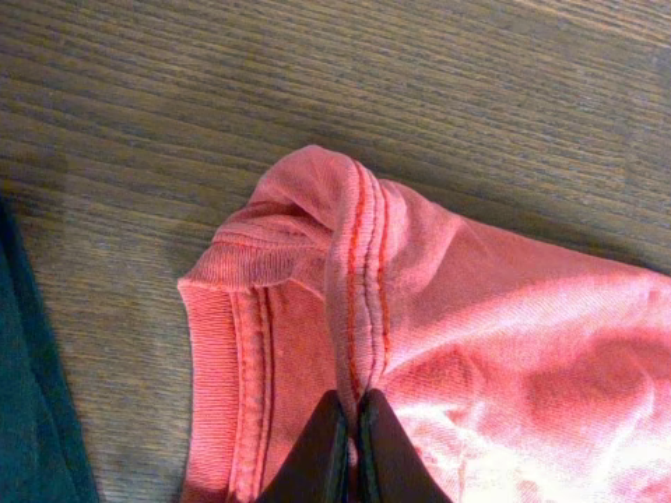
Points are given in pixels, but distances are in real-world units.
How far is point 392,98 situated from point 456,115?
0.02 m

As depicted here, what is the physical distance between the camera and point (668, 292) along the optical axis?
0.16 meters

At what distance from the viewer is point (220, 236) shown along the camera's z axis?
13.8 cm

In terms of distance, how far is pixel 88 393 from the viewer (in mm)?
143

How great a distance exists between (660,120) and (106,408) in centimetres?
21.6

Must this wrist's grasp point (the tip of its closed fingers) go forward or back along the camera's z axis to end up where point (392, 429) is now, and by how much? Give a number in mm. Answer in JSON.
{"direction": "back", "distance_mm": 21}

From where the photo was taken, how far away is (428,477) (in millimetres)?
60

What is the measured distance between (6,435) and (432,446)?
0.12 m

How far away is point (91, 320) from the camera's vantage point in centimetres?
14.2

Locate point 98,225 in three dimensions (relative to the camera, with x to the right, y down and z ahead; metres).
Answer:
(-0.072, -0.008, 0.142)

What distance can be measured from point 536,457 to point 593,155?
0.11m

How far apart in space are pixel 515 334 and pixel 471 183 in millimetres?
53

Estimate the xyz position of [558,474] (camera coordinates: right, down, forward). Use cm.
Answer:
(7.7, 7.8, 15.3)

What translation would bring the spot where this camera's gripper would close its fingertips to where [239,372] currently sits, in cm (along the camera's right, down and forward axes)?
(-3.4, 0.4, 4.9)

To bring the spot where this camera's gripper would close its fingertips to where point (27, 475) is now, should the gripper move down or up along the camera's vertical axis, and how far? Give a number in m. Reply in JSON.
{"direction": "down", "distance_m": 0.030}

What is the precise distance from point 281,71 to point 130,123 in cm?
4.9

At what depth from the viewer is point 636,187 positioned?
6.37 inches

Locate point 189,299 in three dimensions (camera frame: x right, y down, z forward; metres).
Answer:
(-0.045, 0.015, 0.143)

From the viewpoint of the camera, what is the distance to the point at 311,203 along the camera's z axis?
0.438 ft

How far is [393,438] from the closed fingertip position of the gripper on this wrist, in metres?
0.03

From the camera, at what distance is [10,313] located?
5.05 inches

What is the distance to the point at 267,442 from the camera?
0.14 metres

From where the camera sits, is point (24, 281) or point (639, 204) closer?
point (24, 281)

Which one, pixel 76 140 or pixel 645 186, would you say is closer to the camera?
pixel 76 140
